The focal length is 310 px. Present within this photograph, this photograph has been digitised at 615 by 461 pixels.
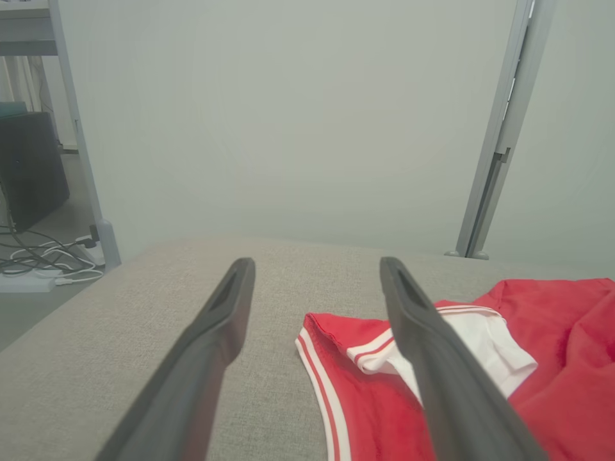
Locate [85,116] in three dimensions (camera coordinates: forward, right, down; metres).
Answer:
(0.801, -0.552, -0.285)

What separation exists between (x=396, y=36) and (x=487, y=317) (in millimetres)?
599

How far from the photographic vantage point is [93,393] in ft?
0.789

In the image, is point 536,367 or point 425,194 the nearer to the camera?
point 536,367

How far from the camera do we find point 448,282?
1.291 feet

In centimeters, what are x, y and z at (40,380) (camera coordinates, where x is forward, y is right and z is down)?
(25.3, -22.0, 12.4)

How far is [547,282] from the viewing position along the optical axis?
0.356 metres

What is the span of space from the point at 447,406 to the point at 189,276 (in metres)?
0.384

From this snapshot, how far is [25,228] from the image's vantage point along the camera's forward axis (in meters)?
1.438

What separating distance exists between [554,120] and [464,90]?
212 mm

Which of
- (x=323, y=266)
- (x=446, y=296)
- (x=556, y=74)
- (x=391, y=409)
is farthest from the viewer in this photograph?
(x=556, y=74)

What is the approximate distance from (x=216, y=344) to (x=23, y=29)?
1044mm

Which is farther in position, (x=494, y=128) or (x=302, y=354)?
(x=494, y=128)

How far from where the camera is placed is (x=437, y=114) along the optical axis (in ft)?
2.228

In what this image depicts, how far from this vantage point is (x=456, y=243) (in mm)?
786

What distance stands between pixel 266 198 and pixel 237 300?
74.3cm

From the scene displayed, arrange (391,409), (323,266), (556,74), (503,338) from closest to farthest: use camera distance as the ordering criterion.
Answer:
(391,409), (503,338), (323,266), (556,74)

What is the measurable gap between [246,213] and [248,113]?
0.811 feet

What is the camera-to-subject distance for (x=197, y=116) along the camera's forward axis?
761 mm

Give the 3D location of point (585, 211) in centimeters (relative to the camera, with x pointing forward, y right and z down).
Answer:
(71.2, 67.3, -4.7)

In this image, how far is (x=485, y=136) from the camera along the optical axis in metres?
0.682

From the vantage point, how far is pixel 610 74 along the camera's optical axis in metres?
0.599

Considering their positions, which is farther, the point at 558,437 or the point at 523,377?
the point at 523,377
